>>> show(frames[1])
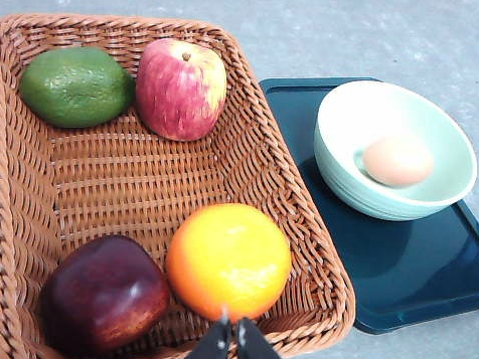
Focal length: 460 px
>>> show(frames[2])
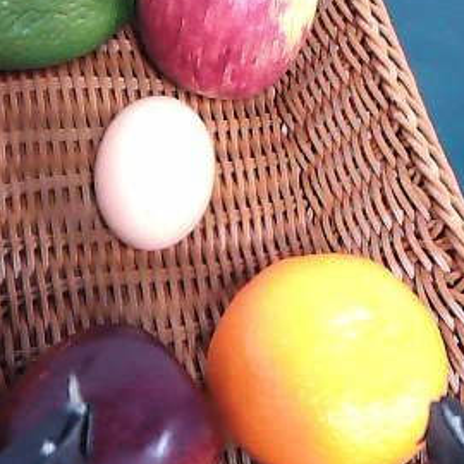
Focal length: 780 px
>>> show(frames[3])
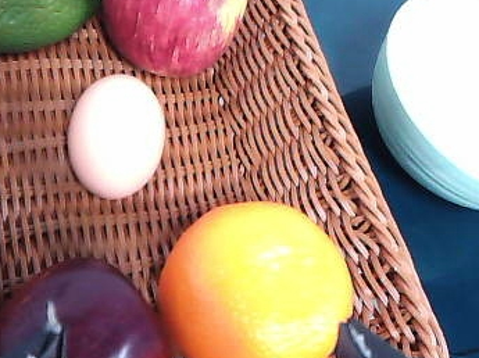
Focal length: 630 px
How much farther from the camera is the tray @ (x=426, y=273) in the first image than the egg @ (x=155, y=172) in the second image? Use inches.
4.2 inches
